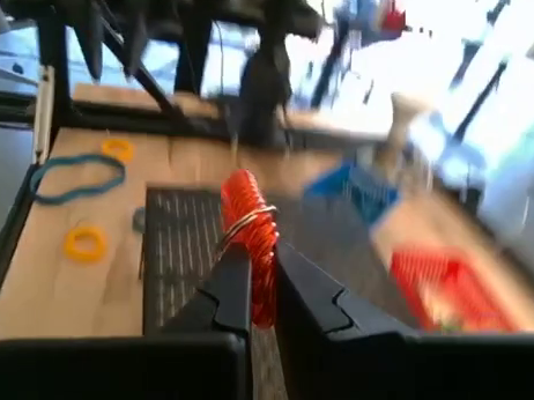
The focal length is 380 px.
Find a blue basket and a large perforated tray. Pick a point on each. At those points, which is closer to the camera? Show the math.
Blue basket: at (350, 182), depth: about 63.4 cm
Large perforated tray: at (321, 227), depth: about 37.2 cm
Comparison: 37.2 < 63.4
Answer: large perforated tray
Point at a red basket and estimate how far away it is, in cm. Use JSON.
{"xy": [437, 268], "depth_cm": 50.8}
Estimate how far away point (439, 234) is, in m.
0.640
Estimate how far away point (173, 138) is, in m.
0.695
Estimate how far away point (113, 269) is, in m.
0.445
